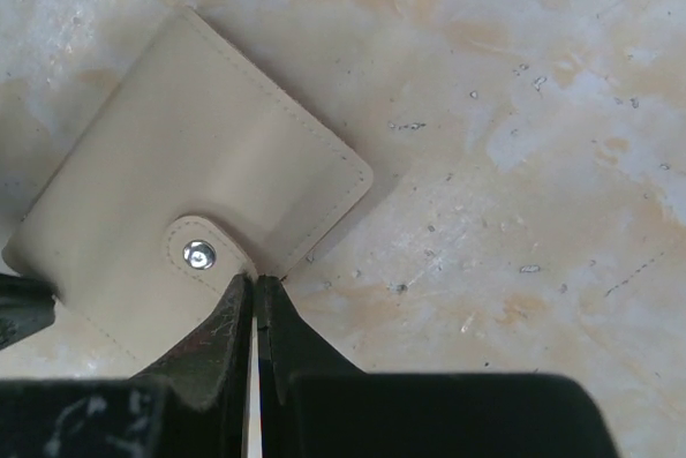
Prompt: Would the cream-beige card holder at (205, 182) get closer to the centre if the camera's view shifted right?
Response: No.

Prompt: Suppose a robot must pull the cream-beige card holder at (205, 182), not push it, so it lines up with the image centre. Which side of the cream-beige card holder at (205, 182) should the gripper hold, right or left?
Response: Right.

